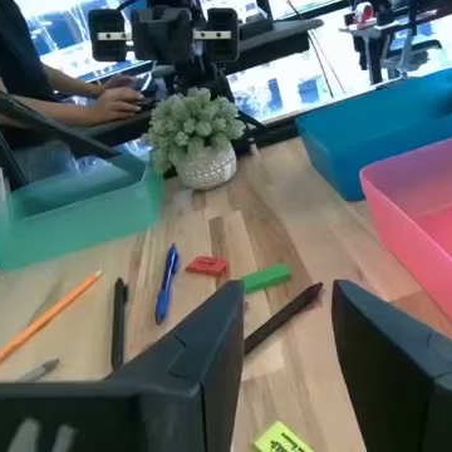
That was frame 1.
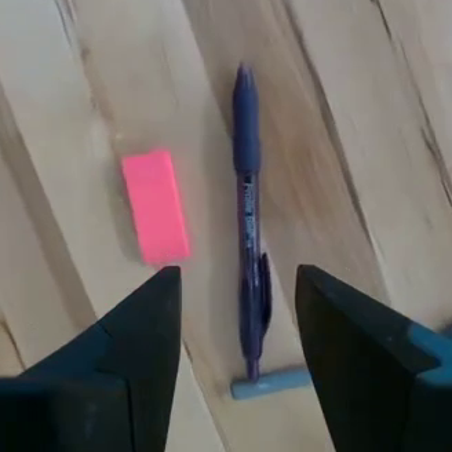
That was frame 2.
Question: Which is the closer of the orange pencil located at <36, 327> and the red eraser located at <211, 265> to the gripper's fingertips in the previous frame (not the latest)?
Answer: red eraser

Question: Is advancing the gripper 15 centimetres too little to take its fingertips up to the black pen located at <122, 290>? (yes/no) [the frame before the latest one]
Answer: yes

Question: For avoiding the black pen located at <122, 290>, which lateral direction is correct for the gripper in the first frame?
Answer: right

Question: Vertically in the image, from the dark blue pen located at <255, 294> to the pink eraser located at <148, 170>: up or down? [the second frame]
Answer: up

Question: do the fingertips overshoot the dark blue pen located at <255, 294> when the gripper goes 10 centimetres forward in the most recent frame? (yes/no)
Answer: yes

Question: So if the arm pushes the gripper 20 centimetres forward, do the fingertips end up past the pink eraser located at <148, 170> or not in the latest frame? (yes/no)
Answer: yes

